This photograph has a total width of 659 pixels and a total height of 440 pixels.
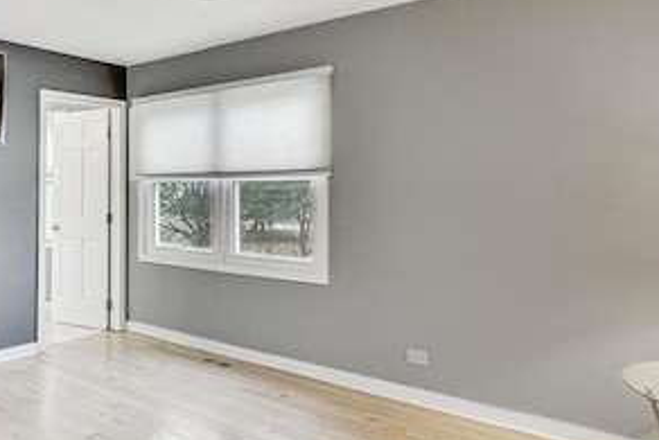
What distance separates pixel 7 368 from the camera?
3971 millimetres

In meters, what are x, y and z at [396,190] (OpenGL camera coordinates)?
(0.38, 0.19, -3.68)

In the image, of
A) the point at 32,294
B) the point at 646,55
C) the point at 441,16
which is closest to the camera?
the point at 646,55

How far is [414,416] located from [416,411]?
0.25ft

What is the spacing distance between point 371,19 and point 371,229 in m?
1.34

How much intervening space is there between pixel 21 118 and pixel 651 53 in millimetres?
4035

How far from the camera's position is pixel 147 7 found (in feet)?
11.3

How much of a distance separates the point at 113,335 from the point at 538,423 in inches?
135

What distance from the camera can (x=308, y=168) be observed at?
3.98m

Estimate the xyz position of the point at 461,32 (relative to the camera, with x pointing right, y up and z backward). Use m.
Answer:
(0.73, 1.09, -3.41)

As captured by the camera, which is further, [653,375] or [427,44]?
[427,44]

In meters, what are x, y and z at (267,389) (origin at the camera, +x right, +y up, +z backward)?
(-0.43, -1.09, -3.82)

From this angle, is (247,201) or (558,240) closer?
(558,240)

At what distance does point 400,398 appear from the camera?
372 cm

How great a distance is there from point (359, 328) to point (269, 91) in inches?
68.9

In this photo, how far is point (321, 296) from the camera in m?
4.01

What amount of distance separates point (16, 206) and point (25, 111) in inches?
28.7

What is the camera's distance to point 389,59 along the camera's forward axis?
366 centimetres

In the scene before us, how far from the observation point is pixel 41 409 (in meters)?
3.28

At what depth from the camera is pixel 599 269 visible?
3083mm

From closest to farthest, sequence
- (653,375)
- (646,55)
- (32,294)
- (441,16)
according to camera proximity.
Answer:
(653,375) < (646,55) < (441,16) < (32,294)

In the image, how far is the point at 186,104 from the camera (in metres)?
4.55

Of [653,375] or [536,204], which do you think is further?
[536,204]
